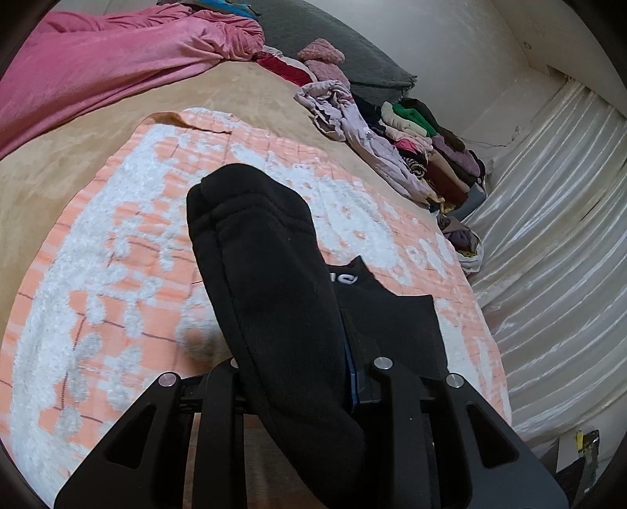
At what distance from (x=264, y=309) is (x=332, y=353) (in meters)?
0.03

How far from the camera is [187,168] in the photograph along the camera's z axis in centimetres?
26.6

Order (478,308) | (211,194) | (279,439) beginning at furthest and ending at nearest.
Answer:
(478,308)
(211,194)
(279,439)

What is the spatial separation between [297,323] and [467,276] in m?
1.84

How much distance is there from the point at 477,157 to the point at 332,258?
89.85 inches

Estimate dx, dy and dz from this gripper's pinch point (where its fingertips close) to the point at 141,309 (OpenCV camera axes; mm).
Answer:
(-132, 5, 19)

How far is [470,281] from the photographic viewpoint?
1.49m

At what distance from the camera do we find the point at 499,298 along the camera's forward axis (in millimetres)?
1349

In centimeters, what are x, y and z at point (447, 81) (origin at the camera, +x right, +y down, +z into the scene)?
(129.7, -169.7, 156.6)

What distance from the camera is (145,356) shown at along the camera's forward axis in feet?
0.44

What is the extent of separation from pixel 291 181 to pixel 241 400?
1.215 feet

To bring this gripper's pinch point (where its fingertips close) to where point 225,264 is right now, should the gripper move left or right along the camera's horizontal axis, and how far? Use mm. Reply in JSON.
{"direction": "left", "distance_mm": 32}

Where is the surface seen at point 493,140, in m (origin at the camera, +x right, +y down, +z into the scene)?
(1.737, -1.122, 1.605)

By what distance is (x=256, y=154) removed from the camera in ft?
1.26

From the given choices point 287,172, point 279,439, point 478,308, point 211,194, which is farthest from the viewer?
point 478,308

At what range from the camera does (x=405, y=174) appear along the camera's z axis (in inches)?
32.52

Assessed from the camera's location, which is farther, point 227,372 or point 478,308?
point 478,308

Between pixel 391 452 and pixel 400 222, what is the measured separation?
0.63 m

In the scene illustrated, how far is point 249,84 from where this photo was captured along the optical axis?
0.68 metres

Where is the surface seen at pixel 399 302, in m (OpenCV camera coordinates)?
(0.122, 0.062, 0.317)

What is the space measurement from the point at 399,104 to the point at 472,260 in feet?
4.30

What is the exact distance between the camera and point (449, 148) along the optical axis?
4.982 feet

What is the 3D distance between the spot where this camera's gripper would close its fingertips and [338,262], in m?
0.20

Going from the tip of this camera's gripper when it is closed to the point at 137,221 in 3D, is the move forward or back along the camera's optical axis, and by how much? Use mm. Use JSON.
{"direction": "forward", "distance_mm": 54}

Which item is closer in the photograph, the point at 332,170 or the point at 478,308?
the point at 332,170

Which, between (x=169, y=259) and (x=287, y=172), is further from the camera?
(x=287, y=172)

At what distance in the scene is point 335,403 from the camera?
6.8 cm
